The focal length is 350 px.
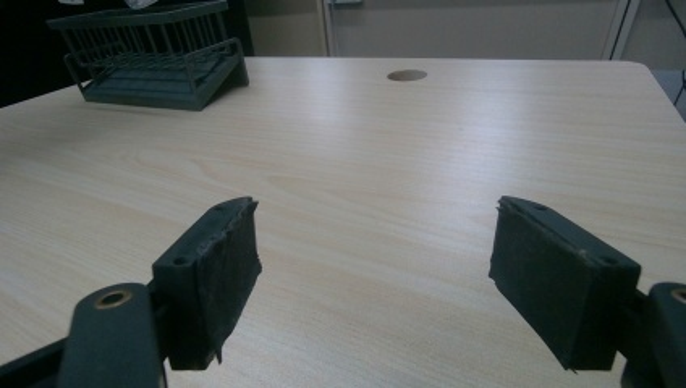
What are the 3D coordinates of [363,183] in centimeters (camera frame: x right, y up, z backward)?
(1.5, 0.7, -25.1)

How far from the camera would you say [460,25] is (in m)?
1.49

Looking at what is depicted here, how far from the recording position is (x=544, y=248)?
76mm

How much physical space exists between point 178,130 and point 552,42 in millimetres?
1505

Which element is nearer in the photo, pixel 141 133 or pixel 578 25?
pixel 141 133

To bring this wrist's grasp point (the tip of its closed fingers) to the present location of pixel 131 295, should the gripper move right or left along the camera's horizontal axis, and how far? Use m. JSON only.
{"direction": "left", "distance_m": 0.046}

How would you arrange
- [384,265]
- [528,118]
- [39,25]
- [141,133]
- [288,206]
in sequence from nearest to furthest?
[384,265]
[288,206]
[528,118]
[141,133]
[39,25]

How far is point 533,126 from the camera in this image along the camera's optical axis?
298 millimetres

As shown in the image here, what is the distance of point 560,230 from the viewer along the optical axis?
0.07 metres

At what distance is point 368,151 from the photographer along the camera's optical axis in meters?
0.29

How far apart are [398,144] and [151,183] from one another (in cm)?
20.3

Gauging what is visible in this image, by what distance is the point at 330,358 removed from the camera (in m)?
0.14

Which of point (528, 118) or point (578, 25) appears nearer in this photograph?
point (528, 118)

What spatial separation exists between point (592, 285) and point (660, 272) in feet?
0.48

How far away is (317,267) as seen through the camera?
0.19 metres

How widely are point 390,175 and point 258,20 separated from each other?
1975 millimetres

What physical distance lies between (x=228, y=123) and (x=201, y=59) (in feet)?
0.45

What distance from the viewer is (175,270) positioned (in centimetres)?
6.3

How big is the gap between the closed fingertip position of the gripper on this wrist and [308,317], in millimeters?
75

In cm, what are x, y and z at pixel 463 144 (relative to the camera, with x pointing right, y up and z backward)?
(9.8, 4.0, -28.3)

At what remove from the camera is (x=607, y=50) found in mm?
1303

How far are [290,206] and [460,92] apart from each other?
24.9cm

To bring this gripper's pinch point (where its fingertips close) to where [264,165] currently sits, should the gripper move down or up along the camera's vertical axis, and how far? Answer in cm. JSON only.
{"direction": "up", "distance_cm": 2.9}

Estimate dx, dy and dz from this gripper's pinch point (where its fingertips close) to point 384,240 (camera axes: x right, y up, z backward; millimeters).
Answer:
(15, -20, -88)

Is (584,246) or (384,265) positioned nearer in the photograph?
(584,246)

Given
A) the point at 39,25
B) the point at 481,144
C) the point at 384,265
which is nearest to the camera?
the point at 384,265

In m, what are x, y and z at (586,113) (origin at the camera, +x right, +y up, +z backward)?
(0.217, 0.071, -0.310)
